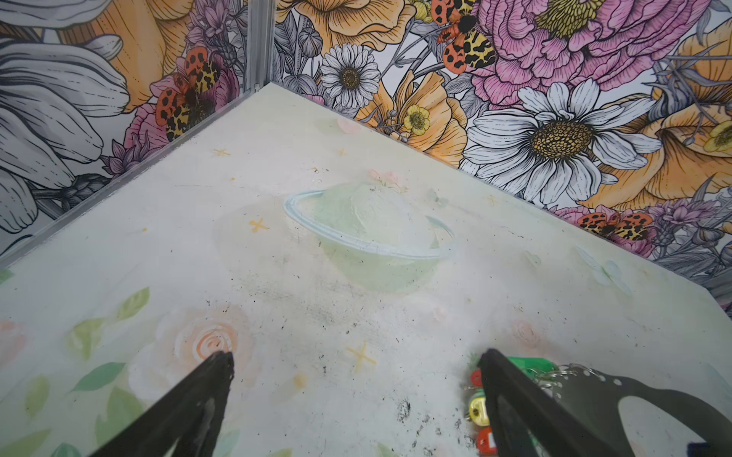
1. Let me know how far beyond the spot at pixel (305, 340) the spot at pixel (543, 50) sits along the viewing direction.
191 mm.
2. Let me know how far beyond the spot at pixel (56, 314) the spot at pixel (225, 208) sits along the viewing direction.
113 mm.
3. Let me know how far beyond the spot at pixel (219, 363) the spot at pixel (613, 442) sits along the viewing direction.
201 mm.
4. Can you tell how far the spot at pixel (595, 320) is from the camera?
409 mm.
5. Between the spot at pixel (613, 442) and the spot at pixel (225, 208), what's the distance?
516 mm.
